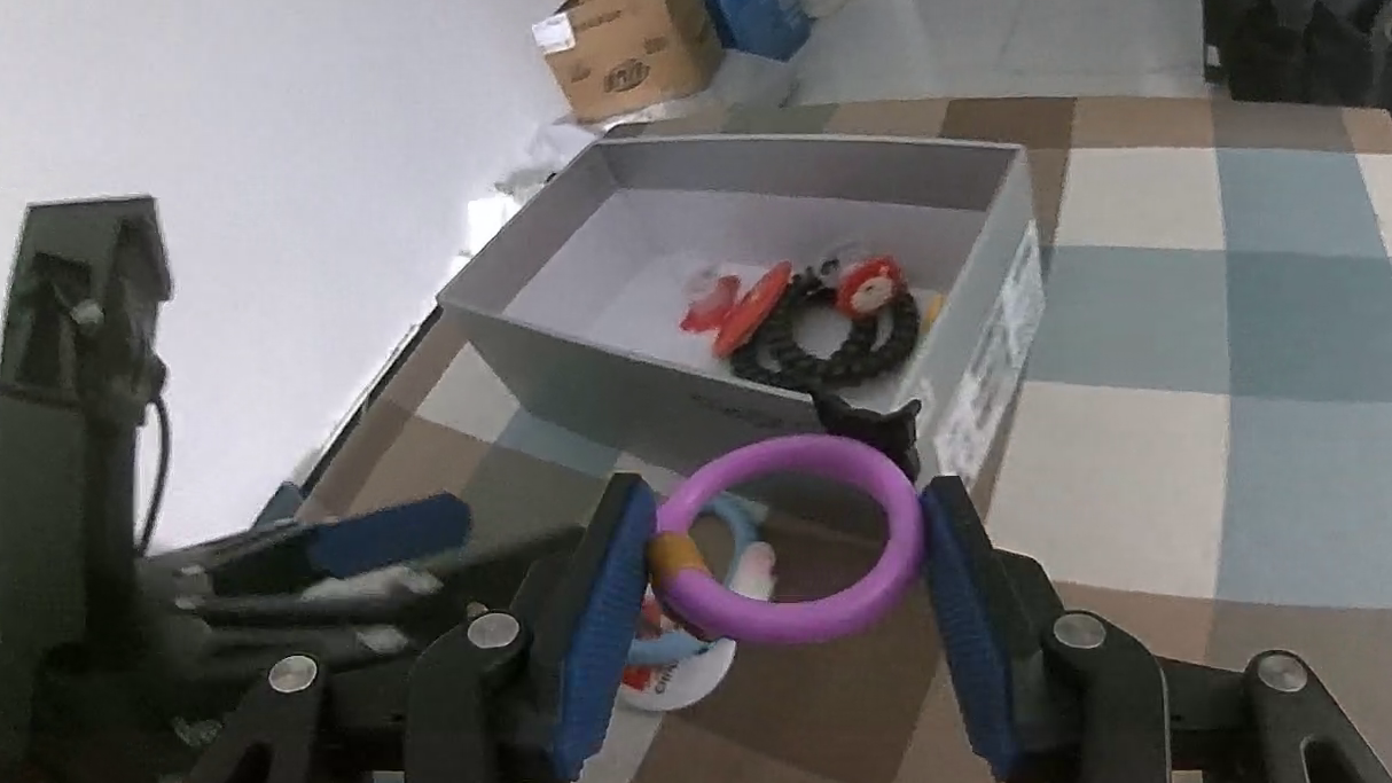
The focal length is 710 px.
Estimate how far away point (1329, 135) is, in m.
0.23
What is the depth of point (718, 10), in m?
1.28
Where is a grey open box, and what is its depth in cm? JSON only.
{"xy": [633, 373], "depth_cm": 17.9}
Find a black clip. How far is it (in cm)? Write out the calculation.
Pixel: (868, 420)
Endpoints: (822, 429), (916, 441)
Size in the image = √((916 − 822)² + (441 − 429)²) = 95 px
Actual size ≈ 1.9 cm
Distance from the camera = focal length × actual size / size in the image = 710 × 1.9 / 95 = 14.2 cm
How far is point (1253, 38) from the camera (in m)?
0.39
